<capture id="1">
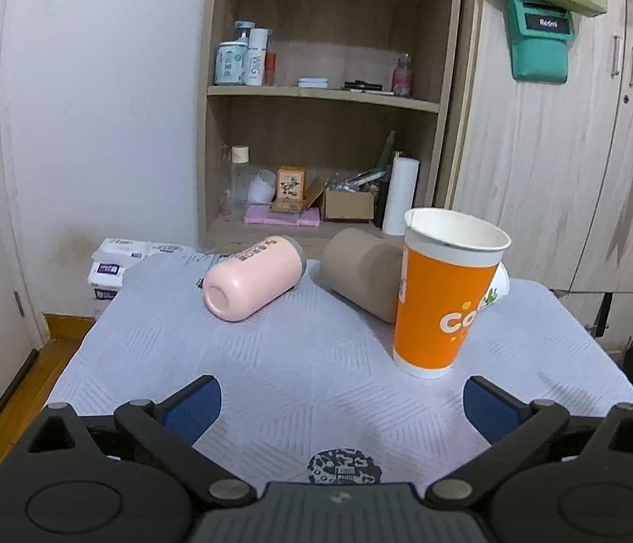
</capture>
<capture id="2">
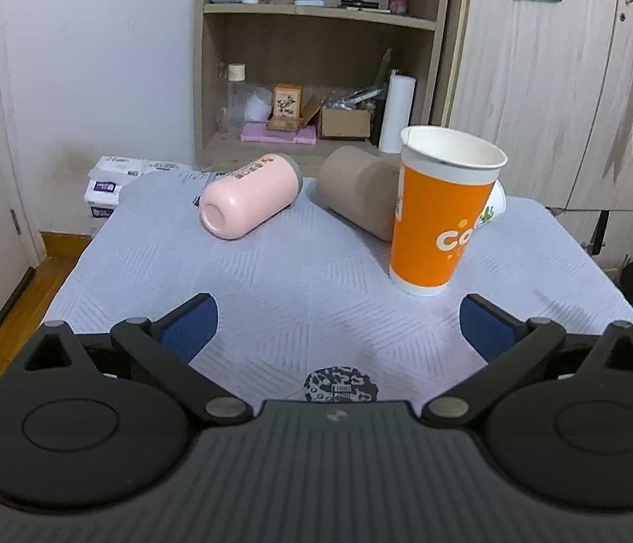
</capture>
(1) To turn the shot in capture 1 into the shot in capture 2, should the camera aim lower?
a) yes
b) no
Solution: a)
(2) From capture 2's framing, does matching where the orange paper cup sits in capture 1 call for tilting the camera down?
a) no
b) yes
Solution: a)
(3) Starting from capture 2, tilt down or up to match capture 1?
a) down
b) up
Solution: b)
